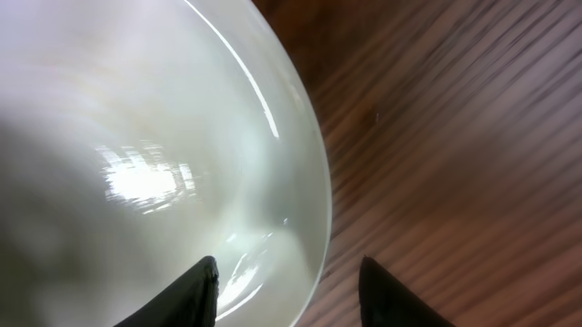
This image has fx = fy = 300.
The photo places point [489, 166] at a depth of 4.1 inches.
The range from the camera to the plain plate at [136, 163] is 4.1 inches.
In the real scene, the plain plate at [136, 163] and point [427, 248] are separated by 4.6 inches, point to point.
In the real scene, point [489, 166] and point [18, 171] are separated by 6.5 inches, point to point.
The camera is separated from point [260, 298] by 4.5 inches.
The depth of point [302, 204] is 4.0 inches.
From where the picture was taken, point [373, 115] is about 3.9 inches away.
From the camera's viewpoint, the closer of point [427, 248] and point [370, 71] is point [370, 71].
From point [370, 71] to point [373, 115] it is 0.6 inches.
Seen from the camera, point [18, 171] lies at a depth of 4.0 inches.
